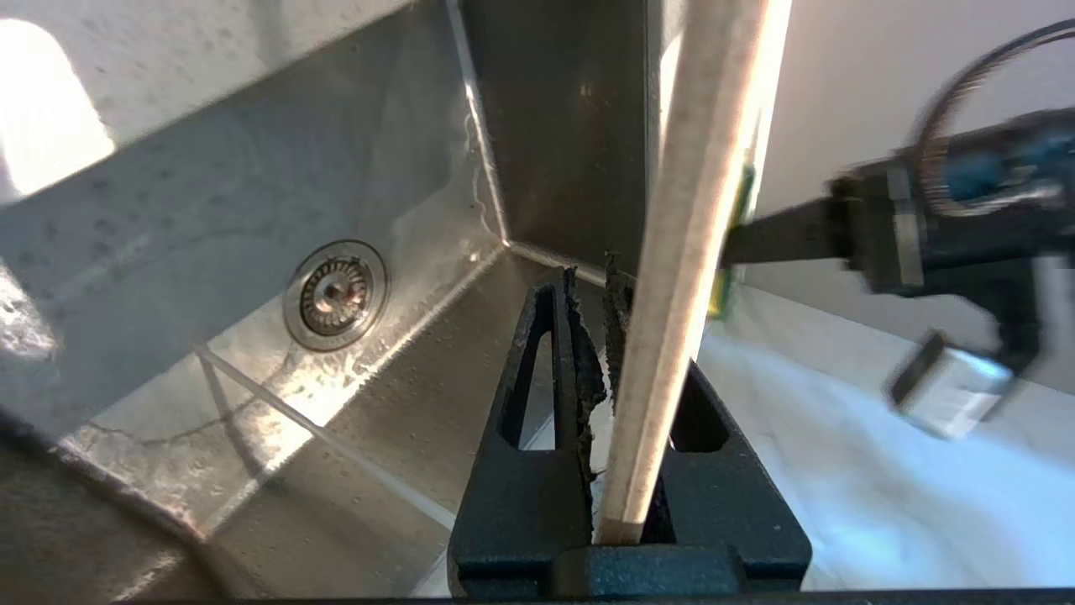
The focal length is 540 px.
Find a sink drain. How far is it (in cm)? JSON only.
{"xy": [338, 291], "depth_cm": 53.1}
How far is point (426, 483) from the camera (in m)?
0.515
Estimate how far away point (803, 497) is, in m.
0.563
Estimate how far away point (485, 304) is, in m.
0.660
